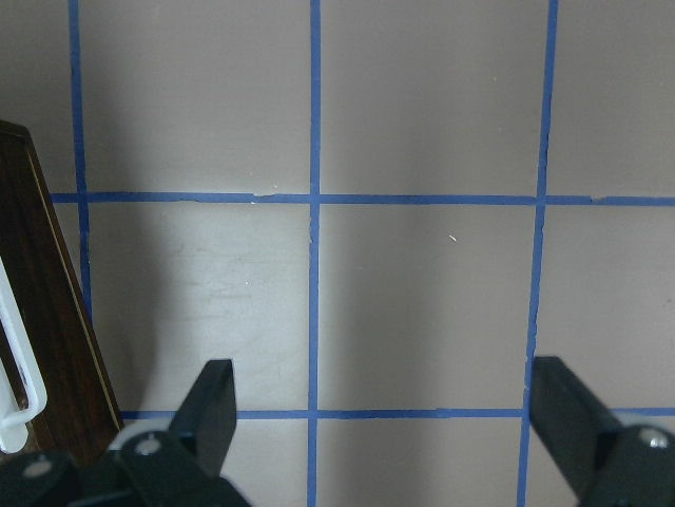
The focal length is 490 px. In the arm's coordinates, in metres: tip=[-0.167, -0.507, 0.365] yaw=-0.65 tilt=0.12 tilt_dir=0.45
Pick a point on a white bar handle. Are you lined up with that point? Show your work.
White bar handle: pixel (13, 417)
Where the gripper would land: (347, 256)
Error right in the picture ≈ -0.246 m
Error up in the picture ≈ -0.094 m
Picture right, in the arm's axes = (cos(yaw), sin(yaw)) = (cos(-0.65), sin(-0.65)) = (0.796, -0.605)
Picture up, in the arm's axes = (-sin(yaw), cos(yaw)) = (0.605, 0.796)
Move = error right · picture right + error up · picture up = -0.246 · (0.796, -0.605) + (-0.094) · (0.605, 0.796) = (-0.253, 0.074) m
Goal = tip + move = (-0.167, -0.507) + (-0.253, 0.074) = (-0.420, -0.433) m
Distance to move = √((-0.253)² + 0.074²) = 0.264 m
Lined up (within 0.02 m)? 0.264 ≥ 0.02, so no
